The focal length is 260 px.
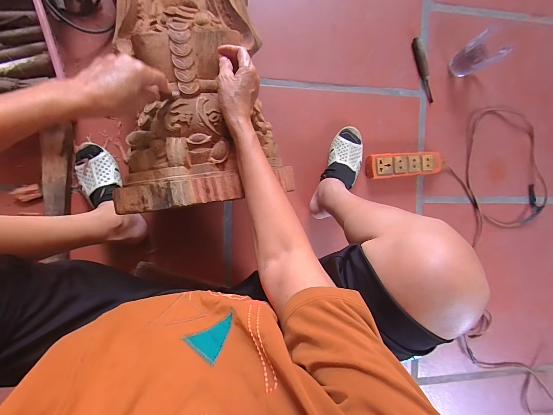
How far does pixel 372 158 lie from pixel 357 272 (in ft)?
1.483

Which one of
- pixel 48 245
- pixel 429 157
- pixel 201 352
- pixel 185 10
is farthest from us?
pixel 429 157

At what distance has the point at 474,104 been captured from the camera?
746 mm

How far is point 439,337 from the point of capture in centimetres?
24.1

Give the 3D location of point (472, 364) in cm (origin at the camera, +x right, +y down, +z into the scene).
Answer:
(56.7, 45.4, 76.3)

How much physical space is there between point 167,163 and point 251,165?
149mm

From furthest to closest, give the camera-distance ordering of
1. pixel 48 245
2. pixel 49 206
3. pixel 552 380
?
pixel 552 380 → pixel 49 206 → pixel 48 245

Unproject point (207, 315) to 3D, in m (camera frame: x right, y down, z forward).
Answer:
(-0.086, 0.135, 0.328)

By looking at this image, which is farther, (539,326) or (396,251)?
(539,326)

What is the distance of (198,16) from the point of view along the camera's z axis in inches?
17.87

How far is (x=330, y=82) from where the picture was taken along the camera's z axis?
69.5 centimetres

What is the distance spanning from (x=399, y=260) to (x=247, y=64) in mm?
357

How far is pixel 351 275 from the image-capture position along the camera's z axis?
0.972 feet

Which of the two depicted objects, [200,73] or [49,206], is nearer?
[200,73]

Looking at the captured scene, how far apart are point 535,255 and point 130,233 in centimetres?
111.2

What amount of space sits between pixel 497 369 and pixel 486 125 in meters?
0.724

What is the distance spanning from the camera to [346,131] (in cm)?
65.6

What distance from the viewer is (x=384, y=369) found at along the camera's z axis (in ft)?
0.662

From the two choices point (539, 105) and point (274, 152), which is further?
point (539, 105)

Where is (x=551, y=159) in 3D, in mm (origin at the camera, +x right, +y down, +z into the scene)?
(820, -144, 789)

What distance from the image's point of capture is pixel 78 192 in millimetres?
606

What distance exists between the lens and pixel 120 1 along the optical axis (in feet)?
1.557

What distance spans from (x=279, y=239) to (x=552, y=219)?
872 mm
